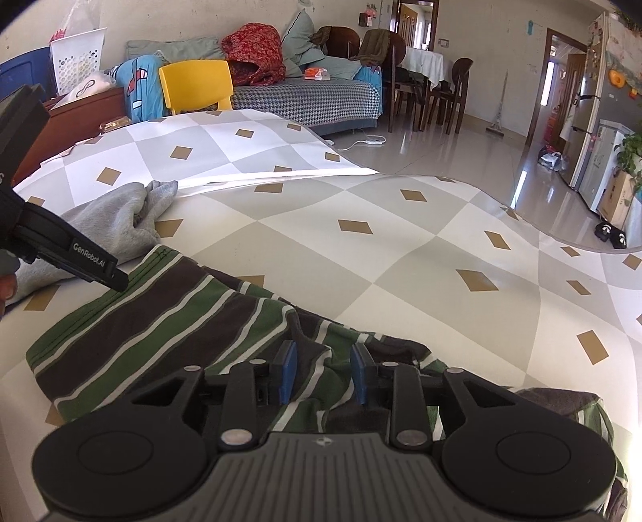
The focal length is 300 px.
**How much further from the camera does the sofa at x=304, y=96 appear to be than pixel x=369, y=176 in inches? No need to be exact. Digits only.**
28

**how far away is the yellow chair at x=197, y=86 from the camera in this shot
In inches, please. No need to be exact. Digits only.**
30

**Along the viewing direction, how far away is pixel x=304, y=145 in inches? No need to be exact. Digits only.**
31

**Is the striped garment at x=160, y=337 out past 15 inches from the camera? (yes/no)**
No.

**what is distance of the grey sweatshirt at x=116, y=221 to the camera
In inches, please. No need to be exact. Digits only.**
11

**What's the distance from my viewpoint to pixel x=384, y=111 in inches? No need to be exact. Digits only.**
82

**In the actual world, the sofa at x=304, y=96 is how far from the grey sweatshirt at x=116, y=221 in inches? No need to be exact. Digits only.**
51

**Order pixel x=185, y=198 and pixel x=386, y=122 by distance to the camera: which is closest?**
pixel x=185, y=198

